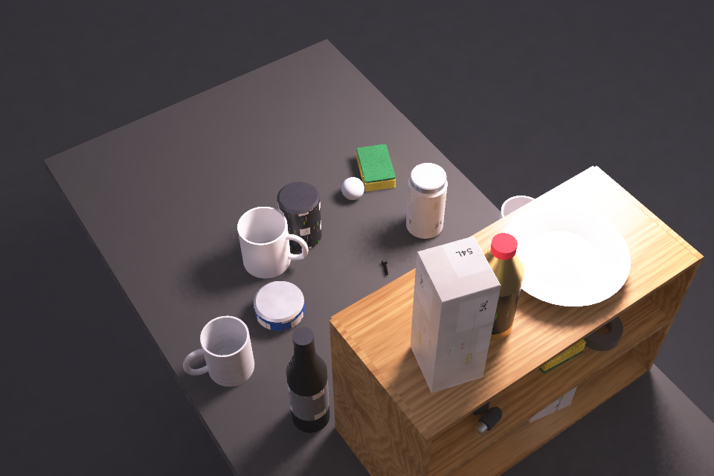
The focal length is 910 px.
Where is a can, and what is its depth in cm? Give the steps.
Location: (301, 213)
Opposite edges: (297, 182), (301, 237)
Size in the image = sqrt((301 - 297)**2 + (237 - 182)**2) = 55 px
Actual size ~ 9.7 cm
Depth = focal length * actual size / size in the image = 910 * 9.7 / 55 = 160.5 cm
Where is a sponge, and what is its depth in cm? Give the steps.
Location: (375, 167)
Opposite edges: (360, 171), (391, 163)
Size in the image = sqrt((391 - 360)**2 + (171 - 163)**2) = 32 px
Actual size ~ 6.3 cm
Depth = focal length * actual size / size in the image = 910 * 6.3 / 32 = 179.2 cm
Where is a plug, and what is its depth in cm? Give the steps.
Location: (489, 420)
Opposite edges: (476, 432), (500, 409)
Size in the image = sqrt((500 - 476)**2 + (432 - 409)**2) = 33 px
Actual size ~ 4.6 cm
Depth = focal length * actual size / size in the image = 910 * 4.6 / 33 = 126.8 cm
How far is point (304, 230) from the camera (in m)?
1.59
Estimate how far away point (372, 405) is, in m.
1.20
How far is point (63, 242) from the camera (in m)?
2.57
